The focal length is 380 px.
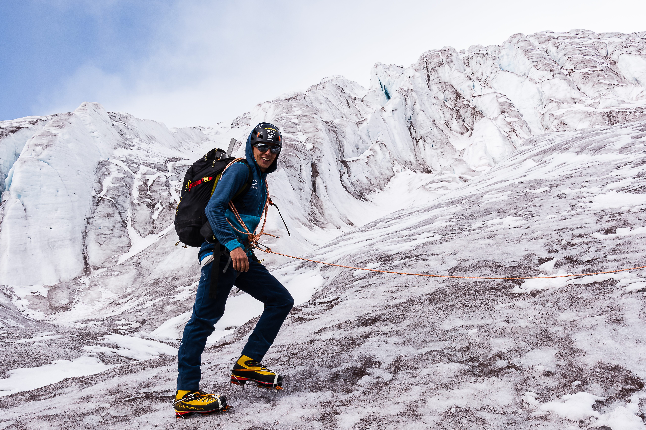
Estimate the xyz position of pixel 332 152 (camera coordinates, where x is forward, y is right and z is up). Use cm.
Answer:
(3950, 98, 649)

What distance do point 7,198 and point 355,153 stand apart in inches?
1394

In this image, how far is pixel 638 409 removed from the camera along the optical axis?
2.49 meters

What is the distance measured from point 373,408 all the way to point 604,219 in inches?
237

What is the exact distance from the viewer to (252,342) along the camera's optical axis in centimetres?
347

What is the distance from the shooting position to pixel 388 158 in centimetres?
4909

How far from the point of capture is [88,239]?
94.9 ft

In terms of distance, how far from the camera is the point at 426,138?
5950 centimetres

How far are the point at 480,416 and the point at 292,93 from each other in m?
60.9

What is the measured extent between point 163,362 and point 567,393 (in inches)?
181

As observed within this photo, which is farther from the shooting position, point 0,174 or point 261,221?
point 0,174

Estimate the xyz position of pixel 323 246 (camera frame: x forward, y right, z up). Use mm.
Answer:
(15797, 3, -1307)

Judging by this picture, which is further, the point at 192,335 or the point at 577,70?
the point at 577,70

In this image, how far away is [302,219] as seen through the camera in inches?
1042

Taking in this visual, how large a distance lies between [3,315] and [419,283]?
38.7ft

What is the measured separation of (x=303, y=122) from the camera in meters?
40.6

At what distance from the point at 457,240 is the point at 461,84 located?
69396 millimetres

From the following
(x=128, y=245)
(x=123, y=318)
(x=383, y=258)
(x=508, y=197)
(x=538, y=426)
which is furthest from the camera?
(x=128, y=245)

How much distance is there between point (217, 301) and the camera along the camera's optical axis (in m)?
3.20

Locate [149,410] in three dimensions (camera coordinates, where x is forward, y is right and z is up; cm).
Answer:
(332, -153, -172)

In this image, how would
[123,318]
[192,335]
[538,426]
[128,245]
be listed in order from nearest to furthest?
[538,426], [192,335], [123,318], [128,245]

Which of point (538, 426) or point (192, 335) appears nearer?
point (538, 426)

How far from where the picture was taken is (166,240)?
23531 mm
